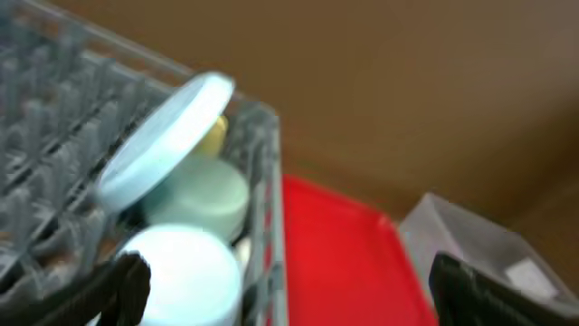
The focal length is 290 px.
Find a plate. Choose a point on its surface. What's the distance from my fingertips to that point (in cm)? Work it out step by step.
Where the fingertips would meet: at (287, 268), depth ≈ 9.5 cm
Plate: at (167, 136), depth ≈ 23.8 cm
Ahead = object depth - fingertip depth = 23.8 - 9.5 = 14.3 cm
Right of the fingertips ≈ -9.9 cm
Down from the fingertips ≈ -5.6 cm
Distance = √(ahead² + right² + down²) = √(14.3² + (-9.9)² + (-5.6)²) = 18.3 cm
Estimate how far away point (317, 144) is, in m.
0.73
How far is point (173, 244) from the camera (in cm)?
23.7
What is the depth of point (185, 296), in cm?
21.1
